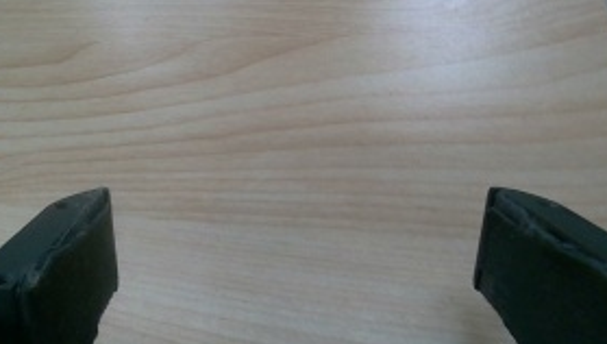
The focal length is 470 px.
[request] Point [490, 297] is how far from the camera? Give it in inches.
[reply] 4.2 in.
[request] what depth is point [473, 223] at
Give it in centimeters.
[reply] 12.7 cm.
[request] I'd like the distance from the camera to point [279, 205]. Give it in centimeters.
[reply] 13.7 cm.
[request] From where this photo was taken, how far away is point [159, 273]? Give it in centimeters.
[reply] 12.8 cm.
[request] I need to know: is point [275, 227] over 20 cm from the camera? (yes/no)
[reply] No.
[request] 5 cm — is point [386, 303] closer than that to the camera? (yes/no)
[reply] No.
